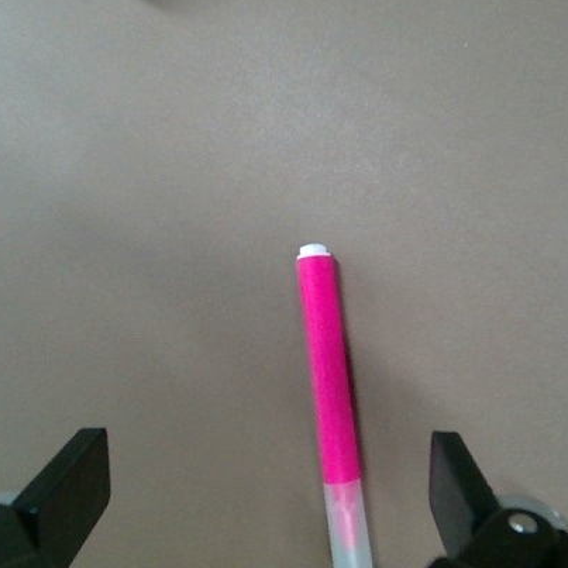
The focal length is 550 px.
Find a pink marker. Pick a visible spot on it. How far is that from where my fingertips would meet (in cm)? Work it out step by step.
Where the fingertips would meet: pixel (270, 464), depth ≈ 16.4 cm
Pink marker: pixel (348, 533), depth ≈ 21.3 cm
Forward = object depth - fingertip depth = 21.3 - 16.4 = 4.9 cm
Right of the fingertips ≈ 2.8 cm
Down from the fingertips ≈ 4.6 cm
Total distance = √(forward² + right² + down²) = √(4.9² + 2.8² + 4.6²) = 7.3 cm
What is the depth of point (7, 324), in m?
0.308
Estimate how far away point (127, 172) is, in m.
0.293
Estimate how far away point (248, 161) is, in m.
0.265
